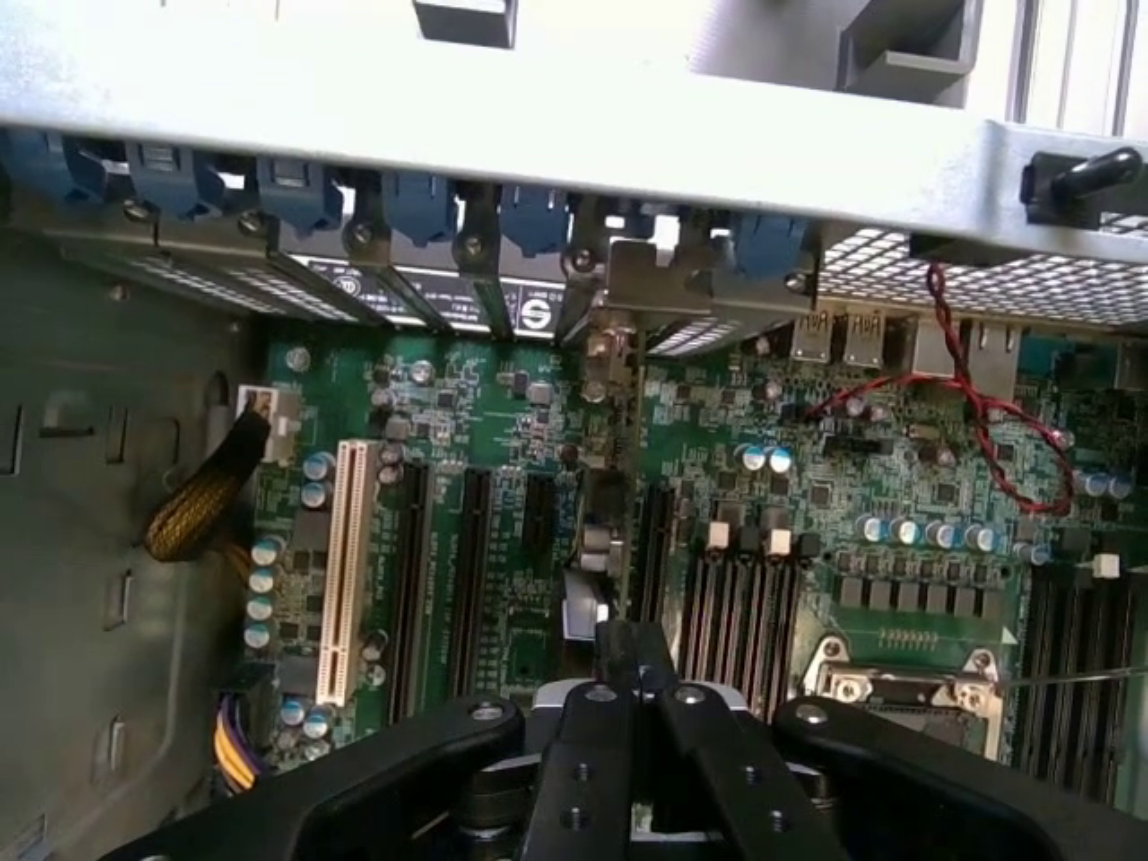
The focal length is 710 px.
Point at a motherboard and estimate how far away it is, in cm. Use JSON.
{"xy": [469, 506], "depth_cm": 23.9}
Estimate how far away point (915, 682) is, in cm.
24.9
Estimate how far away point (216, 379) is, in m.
0.220
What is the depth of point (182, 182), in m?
0.116
